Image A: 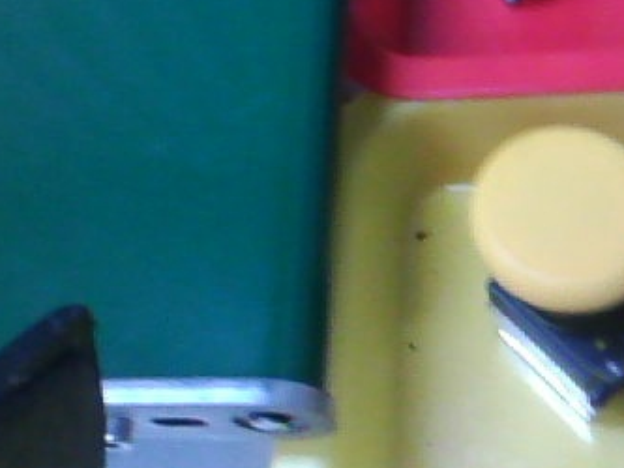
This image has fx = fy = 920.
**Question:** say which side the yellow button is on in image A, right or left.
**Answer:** Right.

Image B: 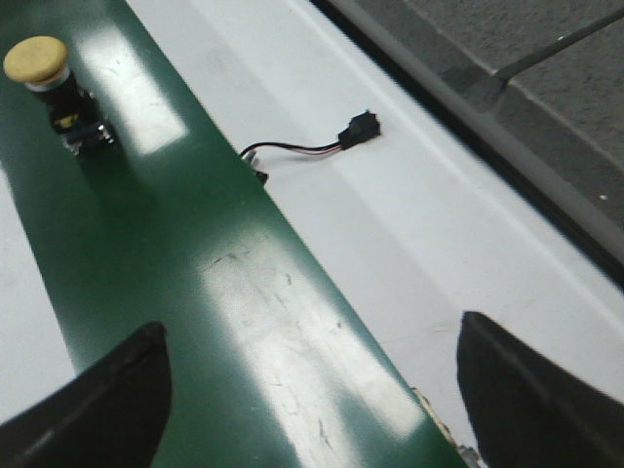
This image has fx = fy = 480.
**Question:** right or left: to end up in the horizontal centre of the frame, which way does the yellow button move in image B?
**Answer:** Right.

